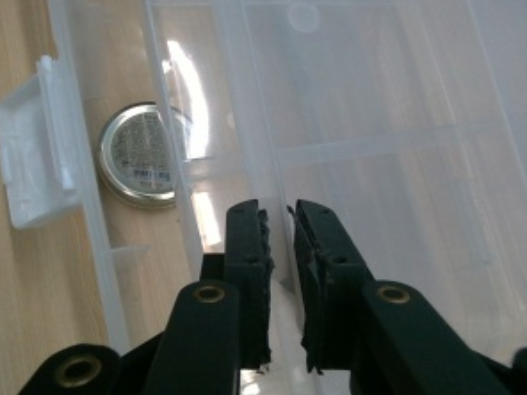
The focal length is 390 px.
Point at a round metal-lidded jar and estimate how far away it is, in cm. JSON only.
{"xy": [132, 153], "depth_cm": 24.3}
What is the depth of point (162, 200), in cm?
24.3
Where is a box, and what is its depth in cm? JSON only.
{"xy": [408, 109], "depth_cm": 20.9}
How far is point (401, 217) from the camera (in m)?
0.196
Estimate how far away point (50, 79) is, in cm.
17.0
